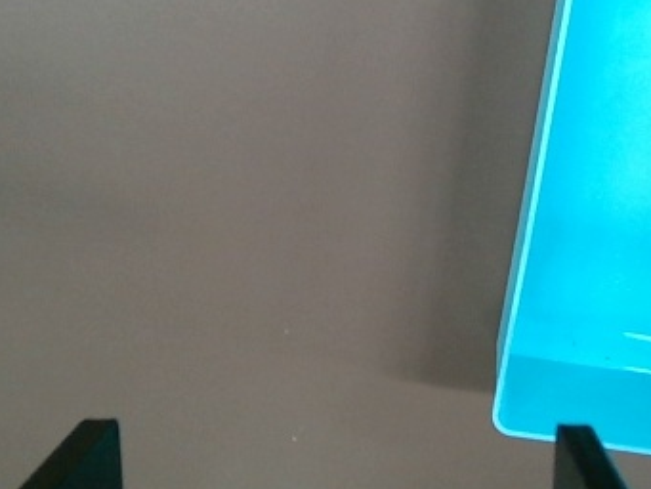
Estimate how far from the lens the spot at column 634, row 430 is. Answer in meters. 0.497 m
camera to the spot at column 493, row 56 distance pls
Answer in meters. 0.517 m
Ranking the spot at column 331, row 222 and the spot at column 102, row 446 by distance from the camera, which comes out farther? the spot at column 331, row 222
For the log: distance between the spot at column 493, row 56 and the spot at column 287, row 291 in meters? 0.243 m
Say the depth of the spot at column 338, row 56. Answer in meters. 0.535 m
